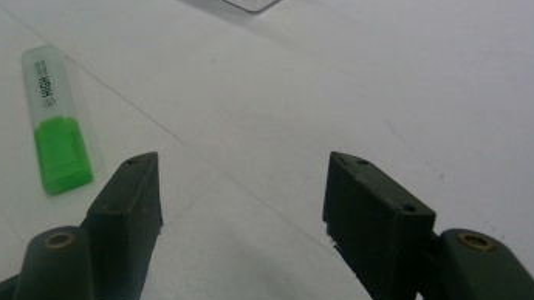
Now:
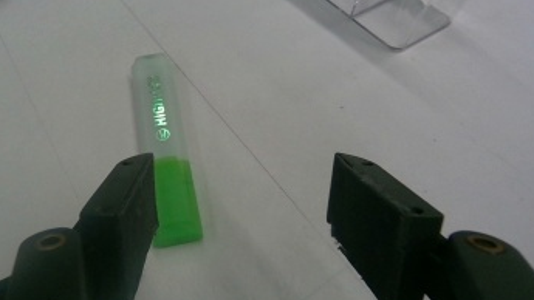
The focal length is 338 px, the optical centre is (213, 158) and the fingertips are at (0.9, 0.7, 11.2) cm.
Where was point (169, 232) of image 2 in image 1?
[55, 174]
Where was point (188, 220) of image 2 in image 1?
[74, 163]
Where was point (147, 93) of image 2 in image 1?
[35, 76]
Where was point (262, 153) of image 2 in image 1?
[147, 107]
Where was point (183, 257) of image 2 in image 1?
[75, 198]
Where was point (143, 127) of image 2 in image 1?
[33, 103]
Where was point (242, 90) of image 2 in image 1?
[126, 64]
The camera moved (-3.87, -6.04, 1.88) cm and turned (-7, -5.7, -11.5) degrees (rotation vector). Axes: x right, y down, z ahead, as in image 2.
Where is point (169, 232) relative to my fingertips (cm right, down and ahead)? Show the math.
In image 1: (55, 174)
Lens distortion: small
Without the rotation = (55, 174) rotated by (7, 5.7, 11.5) degrees = (97, 106)
Disparity in y = 106 - 232 = -126 px
Pixels from centre = 106 - 158 = -52 px
Depth = (focal length * move down - pixels from centre * move ahead) / disparity = (338 * (-6.04) - (-52) * 1.88) / (-126) = (-2041.52 - (-97.76)) / (-126) = -1943.76 / (-126) = 15.4 cm
Right of the camera = (x - centre x) * depth / focal length = (169 - 213) * 15.4 / 338 = -2.0 cm
Down from the camera = (y - centre y) * depth / focal length = (232 - 158) * 15.4 / 338 = 3.4 cm
From the fingertips = (right, down, depth) - fingertips = (-2.0, 3.4, 15.4) - (0.9, 0.7, 11.2) = (-2.9, 2.7, 4.2) cm
Between the fingers? no
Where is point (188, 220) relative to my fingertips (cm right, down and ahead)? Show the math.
In image 1: (74, 163)
Lens distortion: small
Without the rotation = (74, 163) rotated by (7, 5.7, 11.5) degrees = (116, 98)
Disparity in y = 98 - 220 = -122 px
Pixels from centre = 98 - 158 = -60 px
Depth = (focal length * move down - pixels from centre * move ahead) / disparity = (338 * (-6.04) - (-60) * 1.88) / (-122) = (-2041.52 - (-112.8)) / (-122) = -1928.72 / (-122) = 15.8 cm
Right of the camera = (x - centre x) * depth / focal length = (188 - 213) * 15.8 / 338 = -1.2 cm
Down from the camera = (y - centre y) * depth / focal length = (220 - 158) * 15.8 / 338 = 2.9 cm
From the fingertips = (right, down, depth) - fingertips = (-1.2, 2.9, 15.8) - (0.9, 0.7, 11.2) = (-2.1, 2.2, 4.6) cm
Between the fingers? no
